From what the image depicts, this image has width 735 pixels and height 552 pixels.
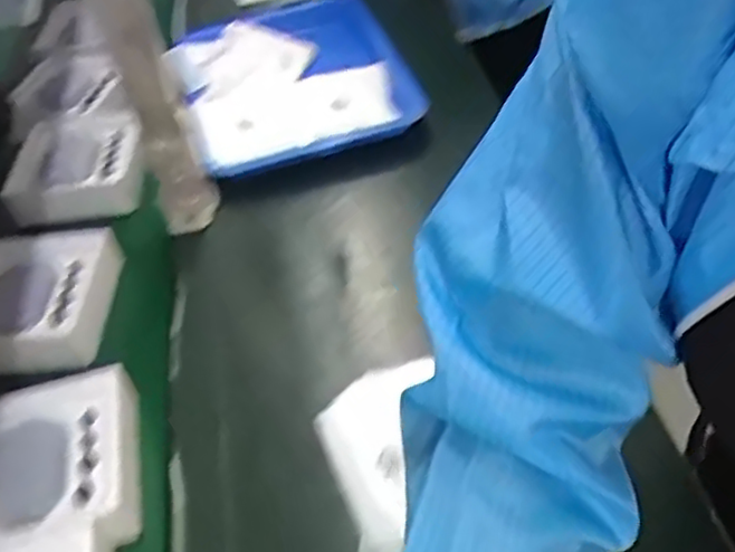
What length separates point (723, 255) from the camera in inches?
10.43

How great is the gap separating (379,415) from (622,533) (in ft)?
0.880

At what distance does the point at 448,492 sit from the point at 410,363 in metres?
0.294

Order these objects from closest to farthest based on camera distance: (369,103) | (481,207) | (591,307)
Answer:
(591,307) < (481,207) < (369,103)

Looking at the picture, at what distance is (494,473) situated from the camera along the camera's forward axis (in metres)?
0.341

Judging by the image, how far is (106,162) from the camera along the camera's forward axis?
838 millimetres

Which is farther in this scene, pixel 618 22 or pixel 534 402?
pixel 534 402

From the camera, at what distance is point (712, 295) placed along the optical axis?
281 millimetres

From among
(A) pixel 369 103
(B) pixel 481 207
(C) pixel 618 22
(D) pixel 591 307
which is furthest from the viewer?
(A) pixel 369 103

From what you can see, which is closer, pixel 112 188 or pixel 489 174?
pixel 489 174

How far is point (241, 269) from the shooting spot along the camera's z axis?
724 millimetres

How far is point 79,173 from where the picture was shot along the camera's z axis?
0.830 meters

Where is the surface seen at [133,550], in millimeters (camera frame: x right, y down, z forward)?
(-178, 208, 561)

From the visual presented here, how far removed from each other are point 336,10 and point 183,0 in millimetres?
324

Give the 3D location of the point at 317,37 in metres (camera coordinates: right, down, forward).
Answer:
(-0.067, -0.323, 1.000)

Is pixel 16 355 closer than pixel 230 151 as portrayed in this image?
Yes

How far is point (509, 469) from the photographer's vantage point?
341 mm

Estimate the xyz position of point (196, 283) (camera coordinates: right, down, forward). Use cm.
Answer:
(-16.5, 0.7, 70.9)

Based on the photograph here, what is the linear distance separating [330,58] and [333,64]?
17mm

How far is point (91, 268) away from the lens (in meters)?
0.741

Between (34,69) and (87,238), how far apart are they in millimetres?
362

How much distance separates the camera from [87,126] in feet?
2.942

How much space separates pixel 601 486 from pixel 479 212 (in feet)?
0.463
